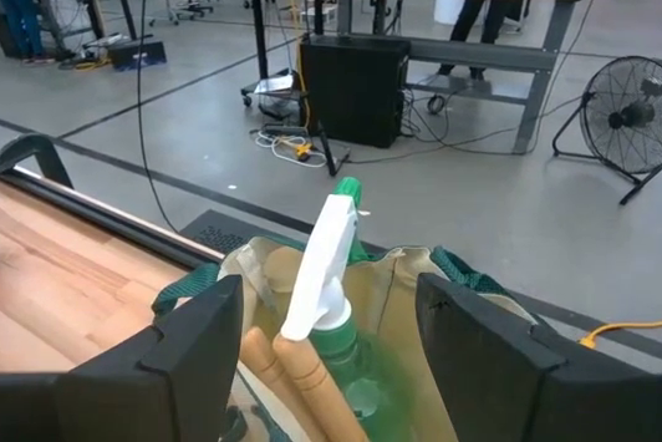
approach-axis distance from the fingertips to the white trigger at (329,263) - 7.6 centimetres.
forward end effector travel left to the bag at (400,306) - 9.0 centimetres.
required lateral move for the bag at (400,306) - Right.
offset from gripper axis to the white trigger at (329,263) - Right: 0.6 centimetres, then down: 2.9 centimetres.
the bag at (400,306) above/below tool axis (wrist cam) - Down: 6.2 centimetres.
